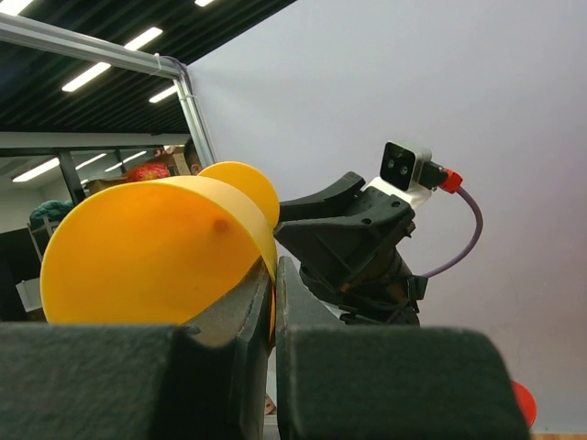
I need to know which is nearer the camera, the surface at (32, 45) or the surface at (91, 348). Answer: surface at (91, 348)
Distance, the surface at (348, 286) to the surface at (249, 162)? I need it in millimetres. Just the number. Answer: 583
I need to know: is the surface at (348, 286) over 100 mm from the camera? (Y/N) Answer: Y
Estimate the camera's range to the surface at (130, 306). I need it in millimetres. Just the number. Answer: 151
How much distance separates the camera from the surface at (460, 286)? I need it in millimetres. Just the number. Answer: 712
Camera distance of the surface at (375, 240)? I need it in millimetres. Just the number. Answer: 301
